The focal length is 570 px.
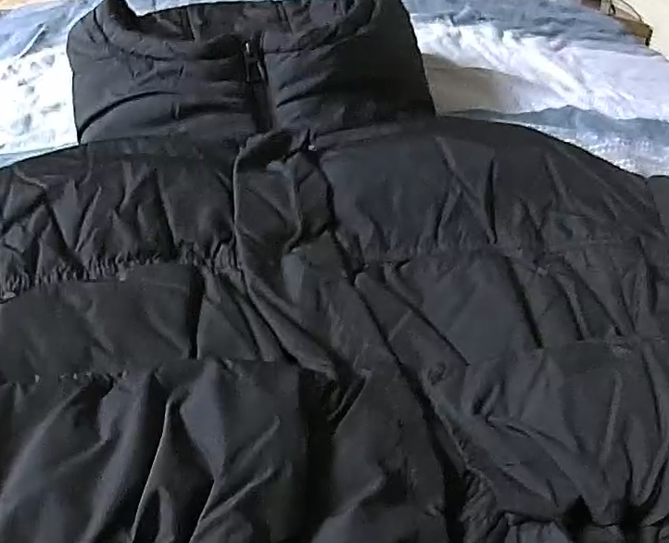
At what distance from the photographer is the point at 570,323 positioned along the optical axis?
0.924 feet

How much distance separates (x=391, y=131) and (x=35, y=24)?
72.0 centimetres

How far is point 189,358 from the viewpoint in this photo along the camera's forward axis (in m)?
0.248

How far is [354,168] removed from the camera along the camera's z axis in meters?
0.358

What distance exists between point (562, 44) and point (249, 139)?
0.695m

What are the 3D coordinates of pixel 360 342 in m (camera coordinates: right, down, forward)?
(0.013, 0.034, 0.274)

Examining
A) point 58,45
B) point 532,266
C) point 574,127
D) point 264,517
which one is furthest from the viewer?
point 58,45

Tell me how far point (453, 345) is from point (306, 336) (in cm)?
7.3

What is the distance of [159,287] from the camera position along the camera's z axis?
0.276 m

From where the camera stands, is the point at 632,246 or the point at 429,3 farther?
the point at 429,3

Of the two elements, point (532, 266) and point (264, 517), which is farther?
point (532, 266)

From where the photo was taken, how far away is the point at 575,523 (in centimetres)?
19.0

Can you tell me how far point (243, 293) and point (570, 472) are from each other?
0.178m

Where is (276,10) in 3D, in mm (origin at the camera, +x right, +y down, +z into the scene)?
(-48, -286, 574)

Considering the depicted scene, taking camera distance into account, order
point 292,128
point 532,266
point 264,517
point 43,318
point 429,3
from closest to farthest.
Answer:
1. point 264,517
2. point 43,318
3. point 532,266
4. point 292,128
5. point 429,3

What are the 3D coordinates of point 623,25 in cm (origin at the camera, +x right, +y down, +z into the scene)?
(60.9, -54.3, 100.5)

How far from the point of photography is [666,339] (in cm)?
25.4

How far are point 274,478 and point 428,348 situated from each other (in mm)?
114

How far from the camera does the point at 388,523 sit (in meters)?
0.185

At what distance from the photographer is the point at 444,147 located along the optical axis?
36.9cm

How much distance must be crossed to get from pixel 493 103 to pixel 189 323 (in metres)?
0.430

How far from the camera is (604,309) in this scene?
0.298m

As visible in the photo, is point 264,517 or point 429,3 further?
point 429,3
